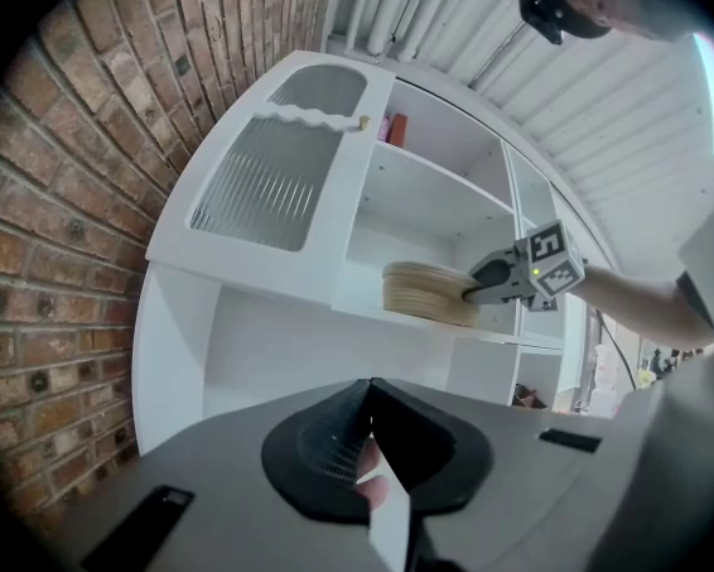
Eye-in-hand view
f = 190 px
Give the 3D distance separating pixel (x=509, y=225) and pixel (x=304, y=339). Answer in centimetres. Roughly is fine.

approx 65 centimeters

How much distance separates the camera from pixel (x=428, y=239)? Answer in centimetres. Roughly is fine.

It's roughly 60 centimeters from the lens.

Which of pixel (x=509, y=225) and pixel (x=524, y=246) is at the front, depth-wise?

That's pixel (x=524, y=246).

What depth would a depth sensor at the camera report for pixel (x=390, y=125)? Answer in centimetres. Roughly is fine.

That's 44 centimeters.

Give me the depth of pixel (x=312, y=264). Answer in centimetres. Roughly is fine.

Approximately 25 centimeters.

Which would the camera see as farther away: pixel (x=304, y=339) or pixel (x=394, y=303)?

Pixel (x=304, y=339) is farther.

